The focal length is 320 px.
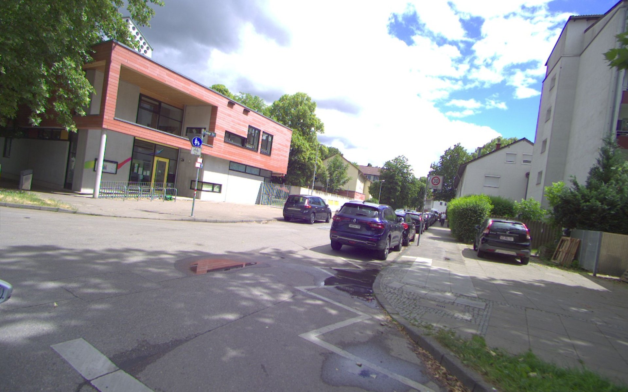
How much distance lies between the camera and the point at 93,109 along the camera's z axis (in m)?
19.2

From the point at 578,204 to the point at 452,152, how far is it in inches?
2357

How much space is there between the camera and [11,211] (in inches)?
385

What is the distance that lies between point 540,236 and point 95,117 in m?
24.8

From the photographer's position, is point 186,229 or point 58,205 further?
point 58,205

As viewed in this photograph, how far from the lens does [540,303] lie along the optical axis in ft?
21.6

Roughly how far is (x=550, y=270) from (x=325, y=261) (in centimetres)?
884

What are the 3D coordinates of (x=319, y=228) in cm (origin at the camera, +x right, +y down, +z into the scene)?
(21, 120, 1669)

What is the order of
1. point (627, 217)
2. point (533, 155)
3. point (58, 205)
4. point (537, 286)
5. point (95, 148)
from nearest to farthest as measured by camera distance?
point (537, 286) < point (58, 205) < point (627, 217) < point (95, 148) < point (533, 155)

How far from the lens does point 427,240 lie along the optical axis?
18209mm

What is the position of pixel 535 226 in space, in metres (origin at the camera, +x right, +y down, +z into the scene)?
(12.27, 1.14, 18.01)

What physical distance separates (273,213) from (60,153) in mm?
13821

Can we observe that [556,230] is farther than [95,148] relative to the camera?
No

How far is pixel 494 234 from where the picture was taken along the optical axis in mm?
12494

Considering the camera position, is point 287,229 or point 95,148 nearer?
point 287,229

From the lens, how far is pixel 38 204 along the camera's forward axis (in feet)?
37.2

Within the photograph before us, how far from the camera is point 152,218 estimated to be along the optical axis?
12486 mm

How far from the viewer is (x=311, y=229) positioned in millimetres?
15717

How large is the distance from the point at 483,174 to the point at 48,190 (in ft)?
130

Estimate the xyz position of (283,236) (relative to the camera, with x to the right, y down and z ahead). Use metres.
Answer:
(-1.20, 1.15, 12.28)

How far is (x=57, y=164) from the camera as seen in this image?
66.9ft

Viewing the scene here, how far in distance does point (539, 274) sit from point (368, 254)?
18.3 feet

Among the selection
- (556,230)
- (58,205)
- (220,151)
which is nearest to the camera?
(58,205)
